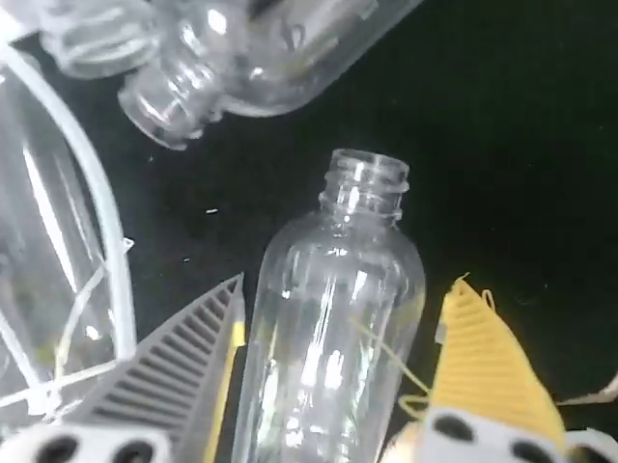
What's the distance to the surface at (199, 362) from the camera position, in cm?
approximately 9.9 cm
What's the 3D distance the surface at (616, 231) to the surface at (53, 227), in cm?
approximately 20.3 cm
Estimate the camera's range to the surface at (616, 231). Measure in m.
approximately 0.137 m
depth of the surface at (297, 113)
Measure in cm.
approximately 14.8 cm
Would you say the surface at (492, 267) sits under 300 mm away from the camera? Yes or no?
yes
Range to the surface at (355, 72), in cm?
approximately 14.1 cm
